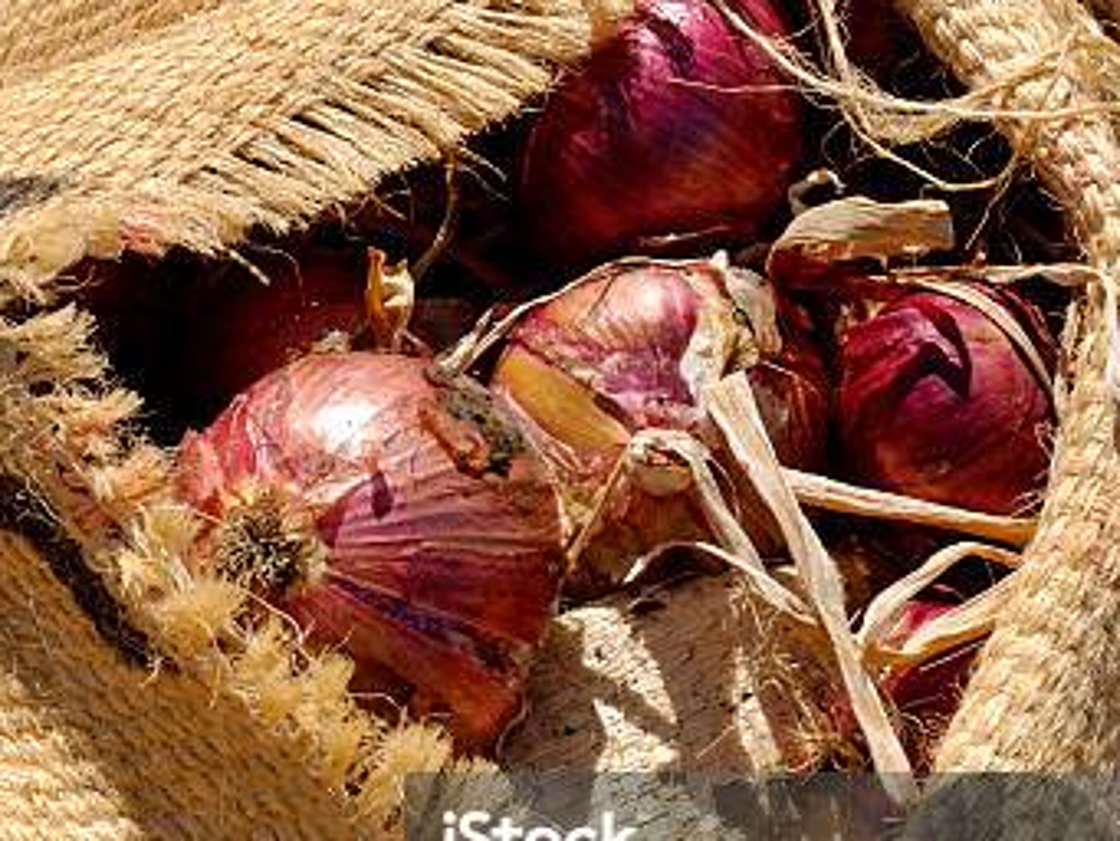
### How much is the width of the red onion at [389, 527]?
0.075 metres

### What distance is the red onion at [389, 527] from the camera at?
0.705 metres

